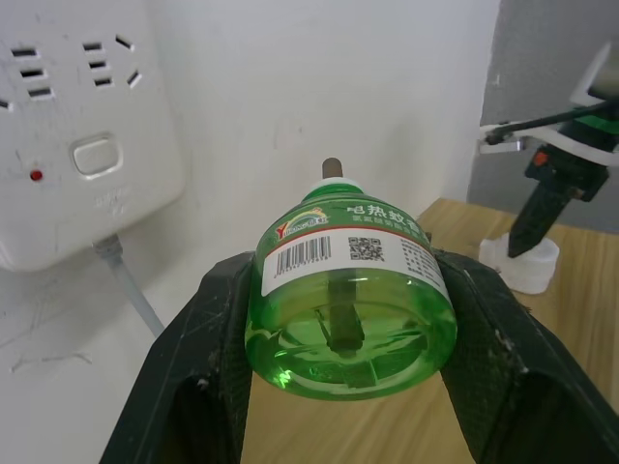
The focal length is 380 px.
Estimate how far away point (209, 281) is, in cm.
7.6
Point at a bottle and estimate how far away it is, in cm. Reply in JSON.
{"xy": [351, 319], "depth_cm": 7.0}
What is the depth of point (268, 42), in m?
0.244
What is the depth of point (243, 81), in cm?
23.7
